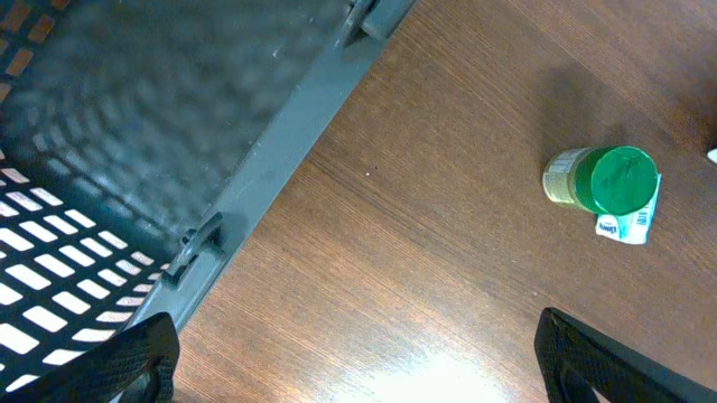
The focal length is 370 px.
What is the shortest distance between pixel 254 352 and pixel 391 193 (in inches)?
9.49

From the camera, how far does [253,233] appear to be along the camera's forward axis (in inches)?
15.95

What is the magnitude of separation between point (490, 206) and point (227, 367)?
355 mm

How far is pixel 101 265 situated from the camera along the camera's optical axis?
0.996 feet

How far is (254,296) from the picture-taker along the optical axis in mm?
411

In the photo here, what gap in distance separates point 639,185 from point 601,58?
166 mm

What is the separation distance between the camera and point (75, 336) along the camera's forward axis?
234 mm

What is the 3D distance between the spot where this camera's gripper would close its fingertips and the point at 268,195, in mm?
149

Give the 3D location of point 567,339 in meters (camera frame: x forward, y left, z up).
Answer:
(0.082, -0.047, -0.031)

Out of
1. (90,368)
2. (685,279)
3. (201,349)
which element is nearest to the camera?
(90,368)

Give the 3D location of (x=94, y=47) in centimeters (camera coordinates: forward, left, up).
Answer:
(34.6, 25.5, 14.9)

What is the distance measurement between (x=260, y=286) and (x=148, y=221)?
0.134 metres

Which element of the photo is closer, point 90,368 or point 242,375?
point 90,368

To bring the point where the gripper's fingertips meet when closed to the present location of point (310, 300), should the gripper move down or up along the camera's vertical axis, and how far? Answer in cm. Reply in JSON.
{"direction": "down", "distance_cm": 7.9}

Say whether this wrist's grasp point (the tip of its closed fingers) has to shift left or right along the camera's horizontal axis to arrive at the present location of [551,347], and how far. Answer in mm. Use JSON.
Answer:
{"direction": "right", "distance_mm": 48}

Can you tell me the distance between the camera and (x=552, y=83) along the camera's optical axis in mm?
411

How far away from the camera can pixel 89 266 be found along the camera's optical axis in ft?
0.962

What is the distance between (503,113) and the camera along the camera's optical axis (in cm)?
41.1

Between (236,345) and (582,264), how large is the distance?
0.418m

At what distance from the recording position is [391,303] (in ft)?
1.387

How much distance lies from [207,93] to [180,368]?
309mm

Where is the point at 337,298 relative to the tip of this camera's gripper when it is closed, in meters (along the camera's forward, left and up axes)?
(0.323, 0.024, -0.077)

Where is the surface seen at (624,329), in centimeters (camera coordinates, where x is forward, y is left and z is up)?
(44.6, -32.8, -15.8)

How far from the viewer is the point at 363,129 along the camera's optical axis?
40.1cm

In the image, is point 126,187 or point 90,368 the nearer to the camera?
point 90,368

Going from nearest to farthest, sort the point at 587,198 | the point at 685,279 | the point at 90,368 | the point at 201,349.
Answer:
1. the point at 90,368
2. the point at 587,198
3. the point at 201,349
4. the point at 685,279

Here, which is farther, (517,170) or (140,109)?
(517,170)
